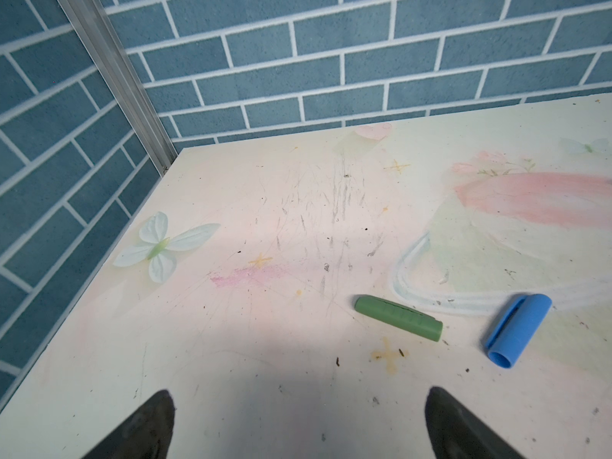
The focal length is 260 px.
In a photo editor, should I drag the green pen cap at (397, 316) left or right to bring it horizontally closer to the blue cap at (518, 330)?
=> right
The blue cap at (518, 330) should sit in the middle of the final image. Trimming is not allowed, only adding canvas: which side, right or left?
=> right
